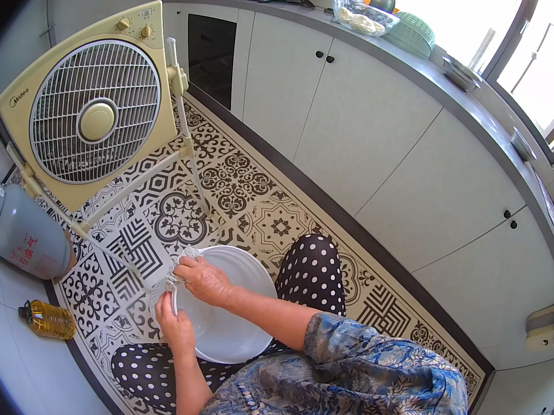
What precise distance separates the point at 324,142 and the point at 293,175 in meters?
0.30

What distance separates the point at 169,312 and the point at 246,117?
1122mm

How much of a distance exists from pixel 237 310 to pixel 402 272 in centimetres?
87.3

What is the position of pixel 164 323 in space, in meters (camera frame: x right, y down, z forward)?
(-0.218, 0.219, 0.336)

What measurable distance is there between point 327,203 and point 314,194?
8.3 centimetres

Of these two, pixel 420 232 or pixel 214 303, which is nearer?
pixel 214 303

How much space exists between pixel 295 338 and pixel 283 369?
66mm

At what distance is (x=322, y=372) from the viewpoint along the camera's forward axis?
0.26 meters

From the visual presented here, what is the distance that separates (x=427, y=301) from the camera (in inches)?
33.24

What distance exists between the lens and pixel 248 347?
0.50 m

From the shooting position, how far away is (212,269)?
419 millimetres

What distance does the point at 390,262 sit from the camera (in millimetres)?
931

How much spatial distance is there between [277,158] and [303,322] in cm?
99.9

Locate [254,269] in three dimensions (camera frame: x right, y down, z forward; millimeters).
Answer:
(-64, 173, 590)

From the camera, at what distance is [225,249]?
547mm

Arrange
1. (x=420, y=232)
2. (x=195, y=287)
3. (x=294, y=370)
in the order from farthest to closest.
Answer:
(x=420, y=232) → (x=195, y=287) → (x=294, y=370)

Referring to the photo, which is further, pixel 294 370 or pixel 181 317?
pixel 181 317

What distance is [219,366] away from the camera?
0.44 m

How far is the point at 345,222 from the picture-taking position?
1.05 m

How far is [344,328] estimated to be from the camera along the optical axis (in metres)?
0.29

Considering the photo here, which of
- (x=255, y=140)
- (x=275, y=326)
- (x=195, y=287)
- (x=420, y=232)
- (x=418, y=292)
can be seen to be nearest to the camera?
(x=275, y=326)

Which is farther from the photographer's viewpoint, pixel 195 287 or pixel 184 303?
pixel 184 303

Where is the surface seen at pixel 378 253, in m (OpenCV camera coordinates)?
(0.488, 0.221, 0.967)
